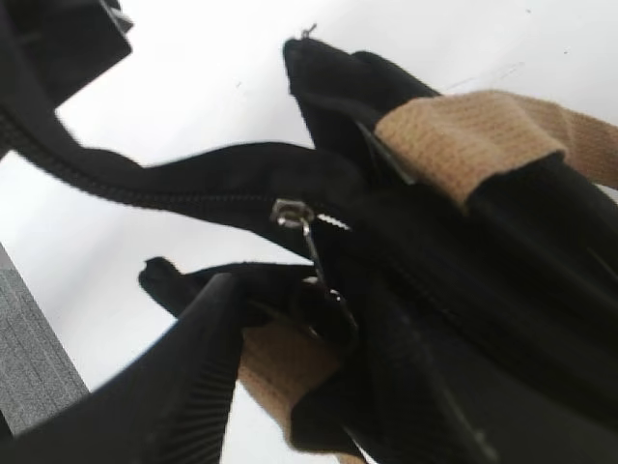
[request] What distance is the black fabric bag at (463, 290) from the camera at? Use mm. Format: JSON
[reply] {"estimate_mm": 95}
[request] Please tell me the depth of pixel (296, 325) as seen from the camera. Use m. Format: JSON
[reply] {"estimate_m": 0.115}
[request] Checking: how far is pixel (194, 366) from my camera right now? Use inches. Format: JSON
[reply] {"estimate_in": 3.1}
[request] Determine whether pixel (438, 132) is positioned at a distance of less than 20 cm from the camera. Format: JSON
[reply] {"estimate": true}
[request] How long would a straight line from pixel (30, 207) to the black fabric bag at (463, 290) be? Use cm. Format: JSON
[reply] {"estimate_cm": 45.3}
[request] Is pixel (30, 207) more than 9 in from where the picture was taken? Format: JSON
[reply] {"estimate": true}
